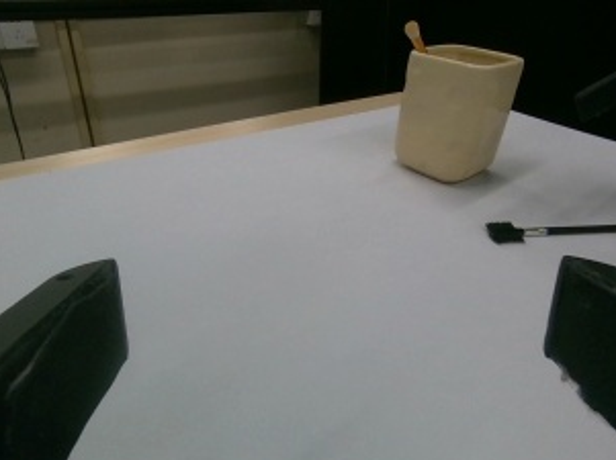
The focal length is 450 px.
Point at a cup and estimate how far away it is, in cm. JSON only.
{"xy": [463, 76], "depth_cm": 37.2}
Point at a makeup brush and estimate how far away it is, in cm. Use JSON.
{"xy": [502, 232], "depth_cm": 35.4}
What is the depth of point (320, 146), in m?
0.496
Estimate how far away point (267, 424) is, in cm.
20.7
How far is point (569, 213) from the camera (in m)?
0.391
